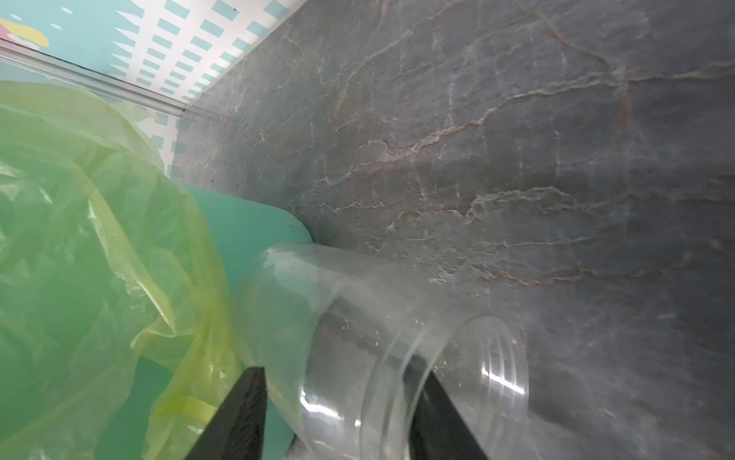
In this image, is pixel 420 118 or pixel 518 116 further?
pixel 420 118

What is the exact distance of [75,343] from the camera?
118mm

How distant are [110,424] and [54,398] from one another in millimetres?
23

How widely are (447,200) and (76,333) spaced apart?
0.563 ft

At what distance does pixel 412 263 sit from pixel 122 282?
5.37 inches

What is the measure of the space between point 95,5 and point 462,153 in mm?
590

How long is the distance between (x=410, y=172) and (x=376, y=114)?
0.170ft

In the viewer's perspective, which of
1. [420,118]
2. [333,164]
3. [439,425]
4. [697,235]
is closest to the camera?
[439,425]

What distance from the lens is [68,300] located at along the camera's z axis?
0.115m

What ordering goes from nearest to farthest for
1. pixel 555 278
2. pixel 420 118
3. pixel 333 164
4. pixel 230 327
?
pixel 555 278
pixel 230 327
pixel 420 118
pixel 333 164

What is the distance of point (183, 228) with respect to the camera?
0.149 metres

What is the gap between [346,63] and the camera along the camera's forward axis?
0.242 meters

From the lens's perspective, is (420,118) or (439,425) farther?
(420,118)

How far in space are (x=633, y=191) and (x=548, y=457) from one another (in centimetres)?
9.0

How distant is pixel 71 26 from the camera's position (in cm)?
47.0

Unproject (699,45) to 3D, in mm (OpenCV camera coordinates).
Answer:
(101, -53, 108)

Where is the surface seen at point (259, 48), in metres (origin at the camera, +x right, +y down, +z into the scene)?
(-0.140, -0.218, 0.386)

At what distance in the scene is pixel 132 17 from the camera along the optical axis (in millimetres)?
439

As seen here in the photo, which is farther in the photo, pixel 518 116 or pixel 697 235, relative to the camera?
pixel 518 116

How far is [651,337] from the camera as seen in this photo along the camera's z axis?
0.110m

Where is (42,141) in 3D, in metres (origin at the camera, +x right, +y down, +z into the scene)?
(-0.132, -0.033, 0.113)

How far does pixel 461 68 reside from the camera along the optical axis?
0.168m

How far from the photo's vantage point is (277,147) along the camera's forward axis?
313mm
